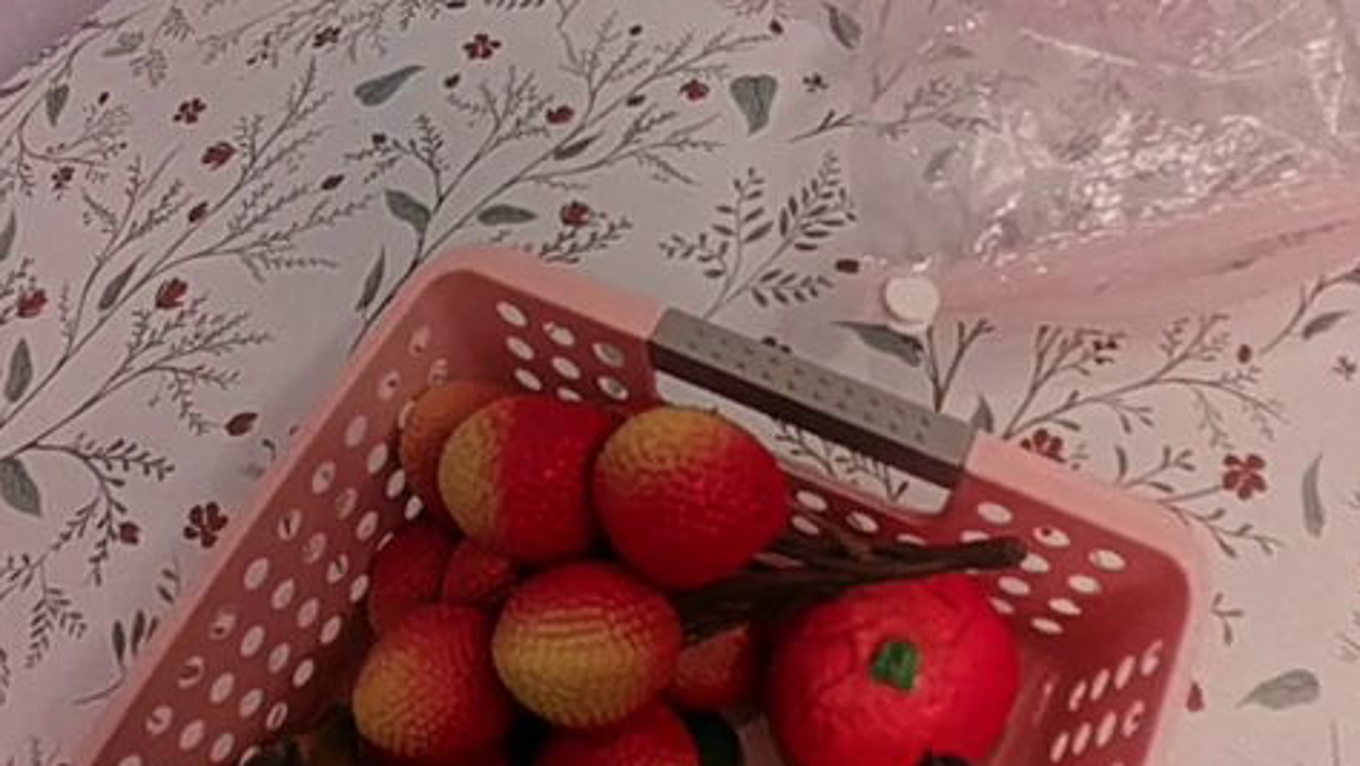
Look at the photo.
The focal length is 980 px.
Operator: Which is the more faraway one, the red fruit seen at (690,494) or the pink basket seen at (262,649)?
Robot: The pink basket
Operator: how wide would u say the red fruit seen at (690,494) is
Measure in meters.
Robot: 0.038 m
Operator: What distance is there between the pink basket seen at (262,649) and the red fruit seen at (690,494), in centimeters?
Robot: 12.9 cm
